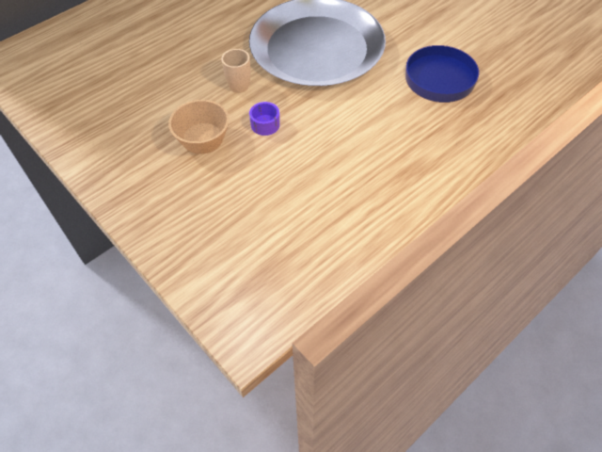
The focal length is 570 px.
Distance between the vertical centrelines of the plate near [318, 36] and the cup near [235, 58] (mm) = 177 mm
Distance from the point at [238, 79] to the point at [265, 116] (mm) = 81 mm
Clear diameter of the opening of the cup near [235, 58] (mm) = 44 mm
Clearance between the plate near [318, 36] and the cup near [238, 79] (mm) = 25 mm
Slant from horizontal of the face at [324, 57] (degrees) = 0°
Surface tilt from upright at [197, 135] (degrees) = 90°
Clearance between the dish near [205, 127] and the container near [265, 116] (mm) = 37 mm
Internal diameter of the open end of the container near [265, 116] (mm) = 43 mm
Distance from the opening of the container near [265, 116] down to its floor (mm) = 27 mm
